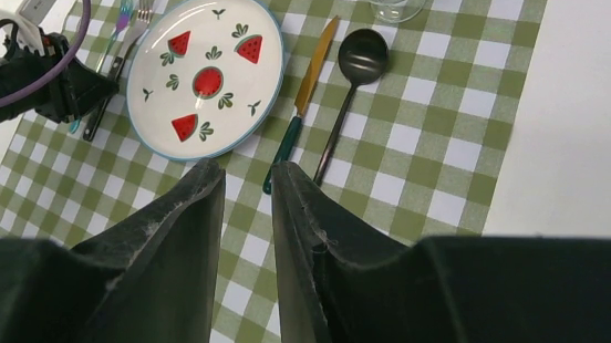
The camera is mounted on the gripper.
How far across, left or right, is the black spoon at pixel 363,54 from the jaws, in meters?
right by 0.105
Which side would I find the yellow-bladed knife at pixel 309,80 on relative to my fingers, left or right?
right
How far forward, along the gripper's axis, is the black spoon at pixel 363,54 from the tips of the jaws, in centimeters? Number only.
22.3
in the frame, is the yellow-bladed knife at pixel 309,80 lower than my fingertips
no
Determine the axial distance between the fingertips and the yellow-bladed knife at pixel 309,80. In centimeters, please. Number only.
23.2
